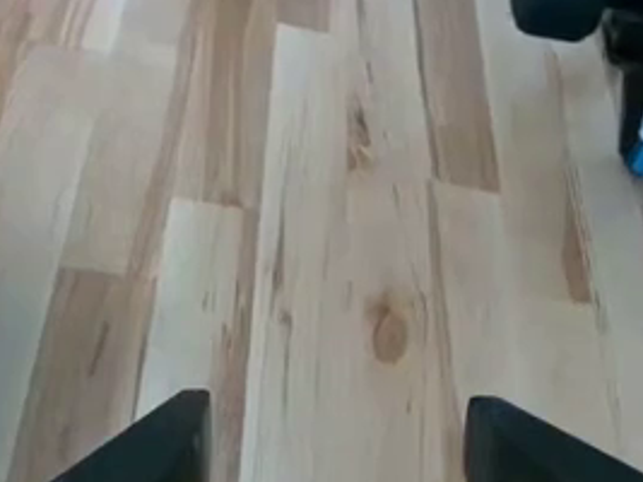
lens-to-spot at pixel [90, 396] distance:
0.317 m
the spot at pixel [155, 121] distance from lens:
0.417 m
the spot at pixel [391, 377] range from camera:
0.362 m
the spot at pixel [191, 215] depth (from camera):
0.387 m
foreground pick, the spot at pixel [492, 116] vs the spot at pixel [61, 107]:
The spot at pixel [61, 107]
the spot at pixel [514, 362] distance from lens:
0.385 m
